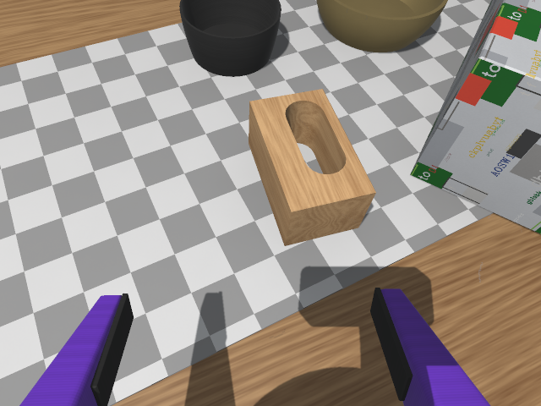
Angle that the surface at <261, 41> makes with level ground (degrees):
85°
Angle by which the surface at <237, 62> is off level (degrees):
81°
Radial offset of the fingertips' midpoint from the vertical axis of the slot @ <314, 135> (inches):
4 inches
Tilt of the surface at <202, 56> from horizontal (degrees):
80°
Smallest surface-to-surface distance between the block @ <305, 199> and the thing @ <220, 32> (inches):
2 inches
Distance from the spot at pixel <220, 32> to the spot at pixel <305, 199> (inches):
7 inches
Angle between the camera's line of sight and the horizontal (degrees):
58°
